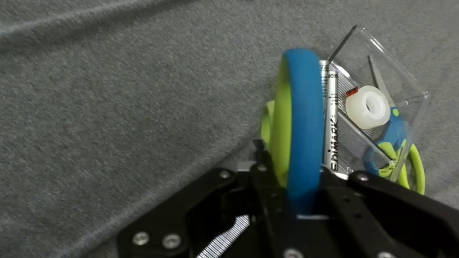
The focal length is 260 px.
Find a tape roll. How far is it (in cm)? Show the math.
Position in the image: (367, 107)
Edges: (360, 87), (374, 127)
Size in pixels = √((374 − 360)² + (127 − 87)²) = 42 px
Actual size ≈ 5.3 cm
Depth = focal length × actual size / size in pixels = 260 × 5.3 / 42 = 32.8 cm
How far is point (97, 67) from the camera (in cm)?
24.3
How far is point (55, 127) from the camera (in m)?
0.22
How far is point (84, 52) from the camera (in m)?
0.24
